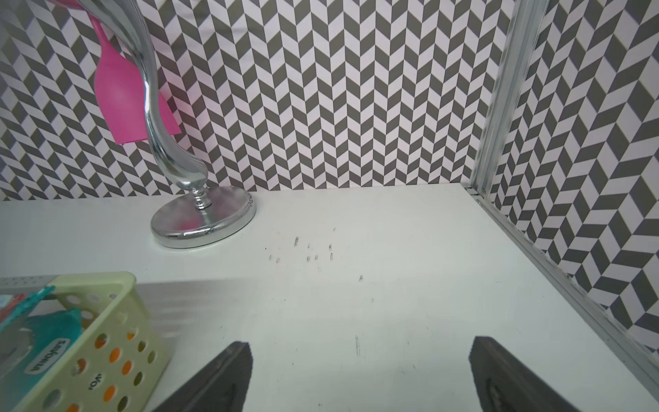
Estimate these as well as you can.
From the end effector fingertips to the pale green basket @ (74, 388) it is 166 millimeters.
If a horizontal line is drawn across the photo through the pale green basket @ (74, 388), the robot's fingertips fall above it.
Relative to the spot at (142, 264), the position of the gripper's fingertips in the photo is lower.
